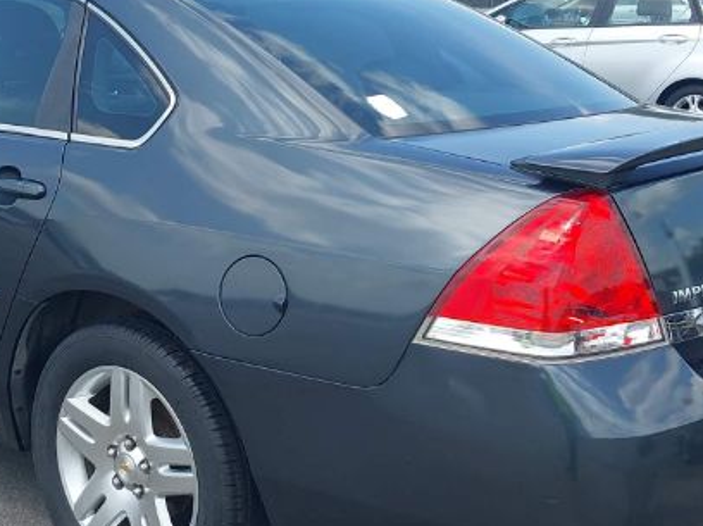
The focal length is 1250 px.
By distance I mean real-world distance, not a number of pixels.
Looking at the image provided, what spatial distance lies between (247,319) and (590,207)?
752 millimetres

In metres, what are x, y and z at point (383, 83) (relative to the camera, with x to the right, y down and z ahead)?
(0.08, -0.45, 3.17)

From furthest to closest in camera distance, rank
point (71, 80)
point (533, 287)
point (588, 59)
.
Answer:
1. point (588, 59)
2. point (71, 80)
3. point (533, 287)

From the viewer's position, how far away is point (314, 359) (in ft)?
8.65

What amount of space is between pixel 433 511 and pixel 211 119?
1044 millimetres

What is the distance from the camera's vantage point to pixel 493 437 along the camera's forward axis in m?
2.49

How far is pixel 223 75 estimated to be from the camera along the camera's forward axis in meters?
3.01

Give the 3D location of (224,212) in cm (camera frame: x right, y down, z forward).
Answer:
(-28, -11, 280)

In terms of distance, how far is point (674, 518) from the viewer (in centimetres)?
255

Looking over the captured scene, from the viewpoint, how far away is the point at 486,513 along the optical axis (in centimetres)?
255

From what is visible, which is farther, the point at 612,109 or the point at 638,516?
the point at 612,109

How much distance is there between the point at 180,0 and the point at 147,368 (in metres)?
0.99

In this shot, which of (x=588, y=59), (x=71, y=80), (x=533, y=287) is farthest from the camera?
(x=588, y=59)

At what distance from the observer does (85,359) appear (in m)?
3.04

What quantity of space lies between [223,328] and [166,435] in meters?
0.41

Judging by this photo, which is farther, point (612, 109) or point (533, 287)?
point (612, 109)

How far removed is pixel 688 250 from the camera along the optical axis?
8.77 feet

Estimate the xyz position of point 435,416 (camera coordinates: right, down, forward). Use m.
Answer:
(0.16, 0.31, 2.53)

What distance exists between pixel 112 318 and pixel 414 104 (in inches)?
36.0

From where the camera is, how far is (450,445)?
8.30ft

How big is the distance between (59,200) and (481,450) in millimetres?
1252

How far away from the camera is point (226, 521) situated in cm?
285
